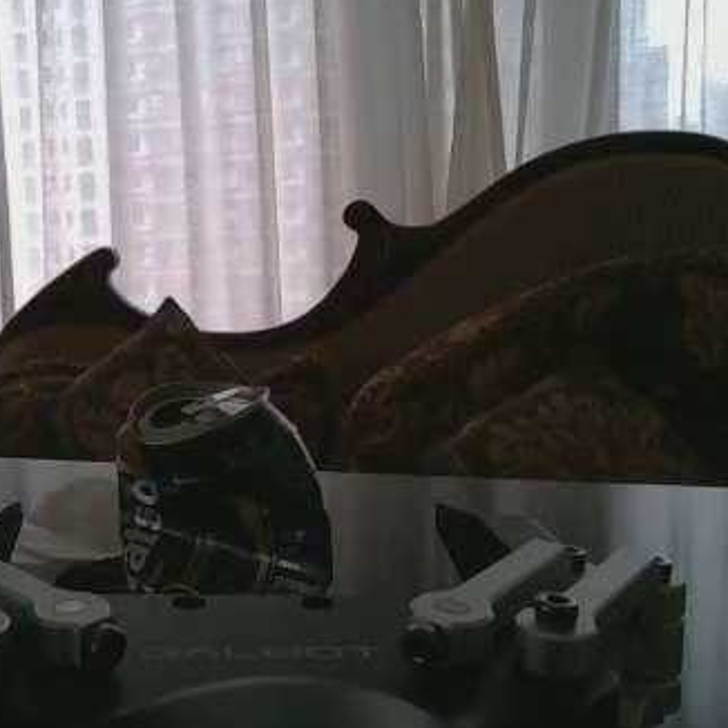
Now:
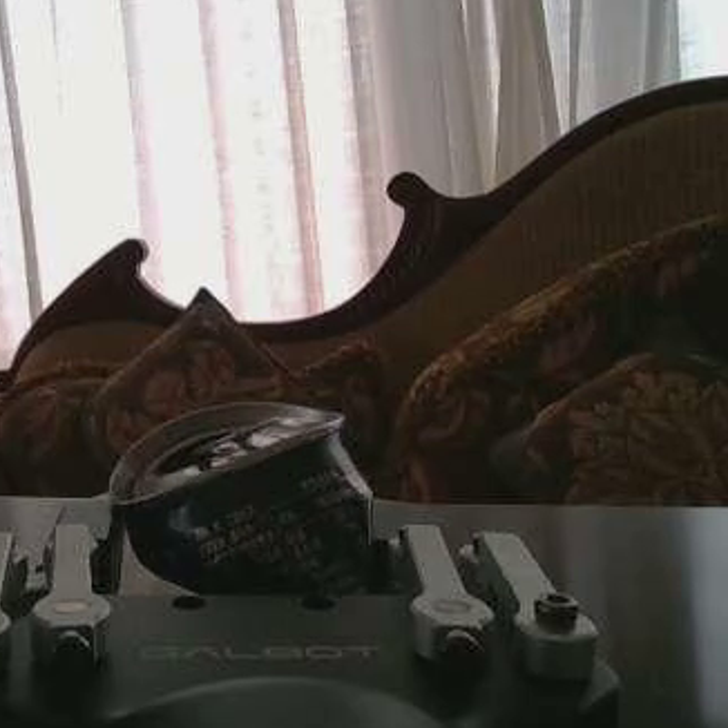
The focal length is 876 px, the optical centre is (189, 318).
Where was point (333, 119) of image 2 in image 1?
[299, 145]
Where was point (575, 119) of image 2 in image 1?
[520, 160]
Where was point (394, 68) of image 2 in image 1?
[357, 100]
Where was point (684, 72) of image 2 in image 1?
[621, 124]
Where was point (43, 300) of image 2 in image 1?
[15, 300]
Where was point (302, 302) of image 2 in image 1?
[260, 315]
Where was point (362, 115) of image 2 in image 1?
[326, 142]
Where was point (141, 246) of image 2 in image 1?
[113, 255]
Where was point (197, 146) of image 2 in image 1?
[170, 162]
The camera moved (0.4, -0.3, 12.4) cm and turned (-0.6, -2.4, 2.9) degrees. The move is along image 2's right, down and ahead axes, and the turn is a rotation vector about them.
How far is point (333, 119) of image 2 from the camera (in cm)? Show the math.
Match in image 1: (299, 145)
Lens distortion: small
Without the rotation = (299, 145) rotated by (0.6, 2.4, -2.9) degrees = (328, 128)
Disparity in y = 128 − 119 = 9 px, too small to triangulate
Depth ≈ 218.3 cm
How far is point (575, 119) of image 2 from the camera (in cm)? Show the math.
Match in image 1: (520, 160)
Lens distortion: small
Without the rotation = (520, 160) rotated by (0.6, 2.4, -2.9) degrees = (554, 130)
Disparity in x = 554 − 575 = -21 px
Pixels from centre = 554 − 189 = 365 px
Depth = (focal length × move right − pixels from centre × move ahead) ÷ disparity = (876 × 0.4 − 365 × 12.4) ÷ (-21) = (350.4 − 4526) ÷ (-21) = -4175.6 ÷ (-21) = 198.8 cm
